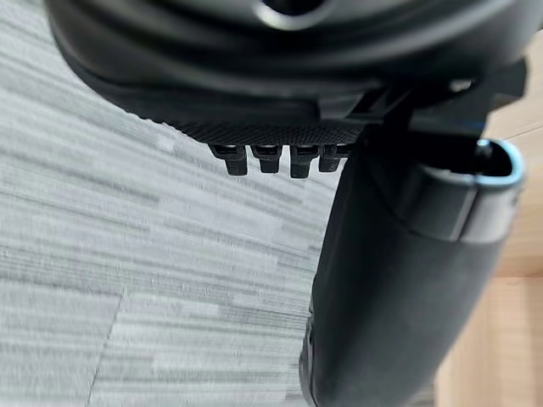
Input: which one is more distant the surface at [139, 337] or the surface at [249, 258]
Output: Farther: the surface at [249, 258]
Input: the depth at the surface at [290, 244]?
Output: Depth: 0.746 m.
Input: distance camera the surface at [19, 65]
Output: The camera is 0.471 m from the surface at [19, 65].
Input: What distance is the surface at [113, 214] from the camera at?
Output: It's 0.519 m away.
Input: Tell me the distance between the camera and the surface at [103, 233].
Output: Roughly 0.505 m.
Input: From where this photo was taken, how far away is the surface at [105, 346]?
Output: Maybe 0.479 m.
